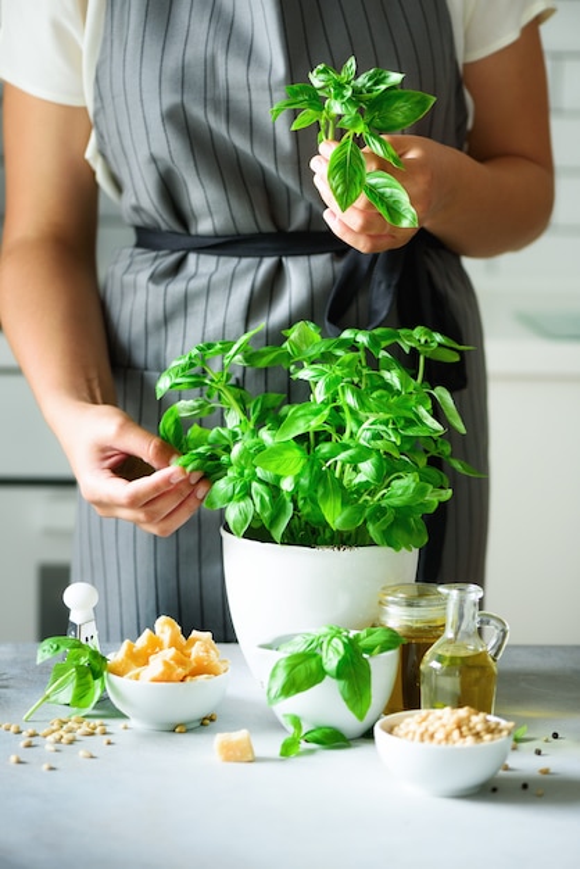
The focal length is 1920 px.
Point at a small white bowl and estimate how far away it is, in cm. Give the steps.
Location: (329, 694)
Edges: (262, 686), (387, 698)
Apparent size = √((387 − 262)² + (698 − 686)²) = 126 px
Real size ≈ 10.3 cm
Depth = focal length × real size ÷ apparent size = 1920 × 10.3 ÷ 126 = 157.0 cm
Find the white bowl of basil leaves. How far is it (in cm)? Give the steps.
Location: (330, 679)
Edges: (267, 692), (397, 665)
Apparent size = √((397 − 267)² + (692 − 665)²) = 133 px
Real size ≈ 10.8 cm
Depth = focal length × real size ÷ apparent size = 1920 × 10.8 ÷ 133 = 155.9 cm
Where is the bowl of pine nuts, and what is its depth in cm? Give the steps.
Location: (443, 748)
Edges: (376, 747), (509, 750)
Apparent size = √((509 − 376)² + (750 − 747)²) = 133 px
Real size ≈ 10.2 cm
Depth = focal length × real size ÷ apparent size = 1920 × 10.2 ÷ 133 = 147.2 cm
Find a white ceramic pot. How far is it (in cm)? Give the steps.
Location: (305, 587)
Edges: (228, 596), (415, 574)
Apparent size = √((415 − 228)² + (596 − 574)²) = 188 px
Real size ≈ 16.0 cm
Depth = focal length × real size ÷ apparent size = 1920 × 16.0 ÷ 188 = 163.4 cm
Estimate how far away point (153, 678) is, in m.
1.593
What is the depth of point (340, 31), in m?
1.954
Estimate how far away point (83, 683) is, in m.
1.618
